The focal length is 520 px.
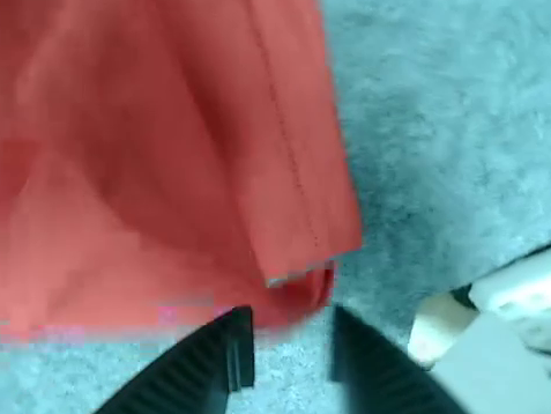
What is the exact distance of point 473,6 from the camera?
0.162 m

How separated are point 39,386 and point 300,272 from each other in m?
0.115

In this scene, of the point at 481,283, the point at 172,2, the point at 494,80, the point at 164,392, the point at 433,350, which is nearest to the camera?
the point at 164,392

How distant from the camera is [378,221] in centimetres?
18.8

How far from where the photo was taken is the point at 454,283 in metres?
0.198

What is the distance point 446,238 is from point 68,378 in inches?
6.16

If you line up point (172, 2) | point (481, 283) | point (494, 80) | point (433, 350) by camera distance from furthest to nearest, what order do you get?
1. point (433, 350)
2. point (481, 283)
3. point (494, 80)
4. point (172, 2)

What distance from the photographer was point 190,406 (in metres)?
0.095

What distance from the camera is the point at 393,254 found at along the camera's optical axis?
194 millimetres

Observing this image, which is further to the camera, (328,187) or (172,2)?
(328,187)

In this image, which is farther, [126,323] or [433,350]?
[433,350]

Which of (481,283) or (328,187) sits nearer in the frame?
(328,187)

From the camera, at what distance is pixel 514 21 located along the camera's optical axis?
0.165m

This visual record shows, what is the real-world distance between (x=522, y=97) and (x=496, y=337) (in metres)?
0.083

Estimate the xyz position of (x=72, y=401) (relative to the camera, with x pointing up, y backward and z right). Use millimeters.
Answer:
(-79, -211, -83)

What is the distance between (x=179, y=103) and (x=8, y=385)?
0.136 metres

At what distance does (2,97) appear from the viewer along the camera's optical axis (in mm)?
156

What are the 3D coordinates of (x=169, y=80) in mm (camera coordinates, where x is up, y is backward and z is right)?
(37, -155, -31)

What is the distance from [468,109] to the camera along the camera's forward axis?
0.174 meters

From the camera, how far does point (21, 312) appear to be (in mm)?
174

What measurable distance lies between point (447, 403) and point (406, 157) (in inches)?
4.05

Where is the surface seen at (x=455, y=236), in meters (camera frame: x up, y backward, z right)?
(-0.011, -0.191, 0.066)

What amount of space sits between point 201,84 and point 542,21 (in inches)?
4.25
